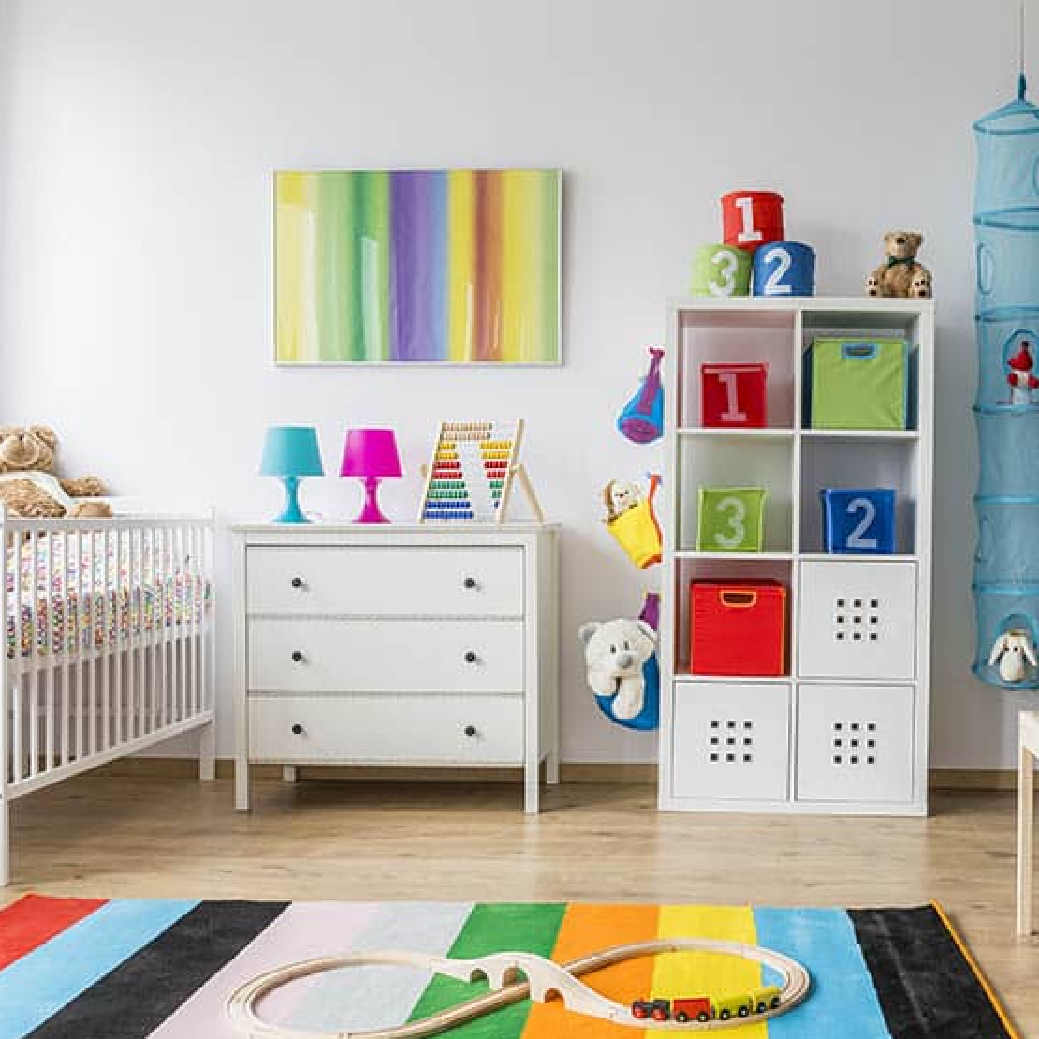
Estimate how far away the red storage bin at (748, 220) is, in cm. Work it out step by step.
Endpoints: (721, 220), (784, 220)
Actual size ≈ 16.9 cm
Size in pixels = 784 − 721 = 63 px
Focal length ≈ 1310 px
Distance from the camera = focal length × actual size ÷ size in pixels = 1310 × 16.9 ÷ 63 = 351.4 cm
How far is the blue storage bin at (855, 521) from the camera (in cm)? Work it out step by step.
Endpoints: (822, 520), (897, 520)
Actual size ≈ 19.9 cm
Size in pixels = 897 − 822 = 75 px
Distance from the camera = focal length × actual size ÷ size in pixels = 1310 × 19.9 ÷ 75 = 347.6 cm
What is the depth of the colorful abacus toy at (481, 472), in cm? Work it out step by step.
Endpoints: (419, 510), (543, 510)
Actual size ≈ 34.8 cm
Size in pixels = 543 − 419 = 124 px
Distance from the camera = focal length × actual size ÷ size in pixels = 1310 × 34.8 ÷ 124 = 367.6 cm
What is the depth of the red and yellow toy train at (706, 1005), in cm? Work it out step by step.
Endpoints: (632, 1015), (780, 1001)
Actual size ≈ 22.2 cm
Size in pixels = √((780 − 632)² + (1015 − 1001)²) = 149 px
Distance from the camera = focal length × actual size ÷ size in pixels = 1310 × 22.2 ÷ 149 = 195.2 cm
